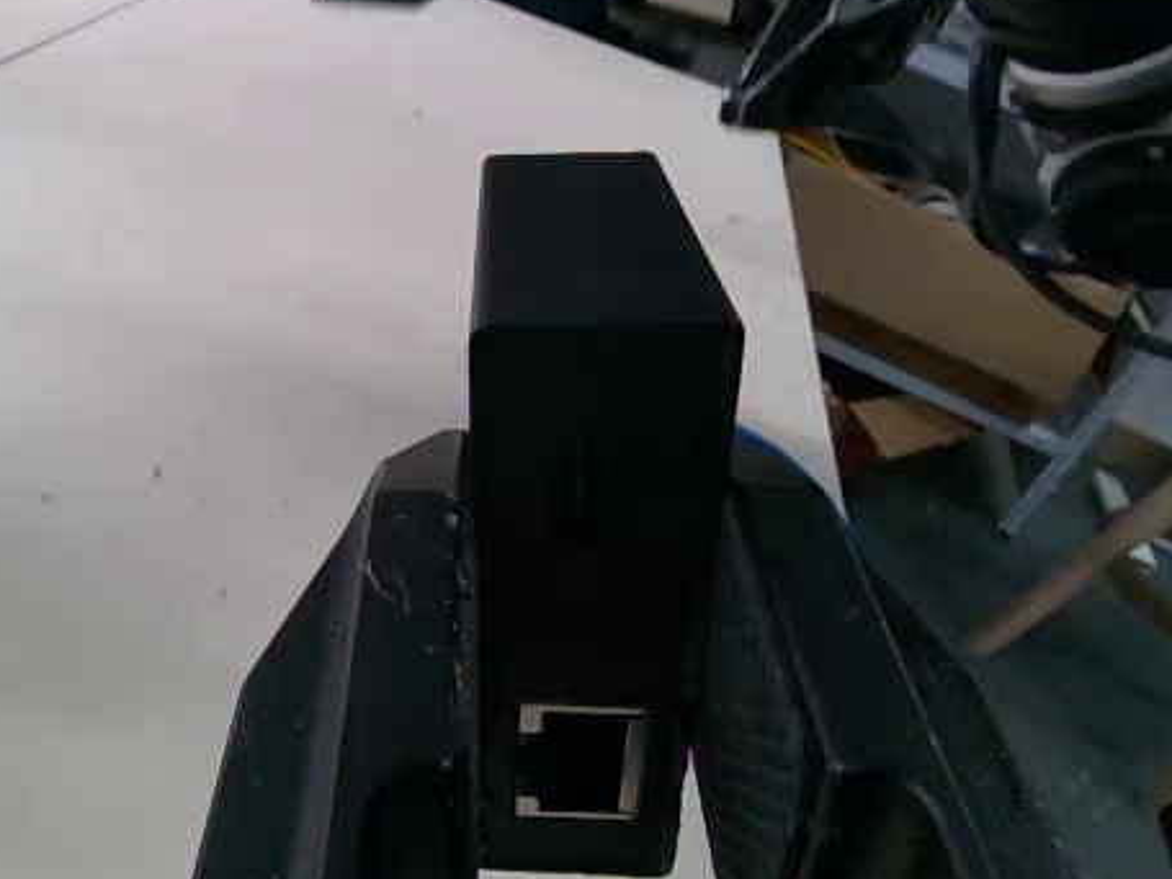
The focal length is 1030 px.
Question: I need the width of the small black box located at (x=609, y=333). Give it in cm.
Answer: 1.9 centimeters

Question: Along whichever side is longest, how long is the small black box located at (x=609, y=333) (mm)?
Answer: 70 millimeters

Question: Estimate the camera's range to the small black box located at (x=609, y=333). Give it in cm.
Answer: 7.4 centimeters

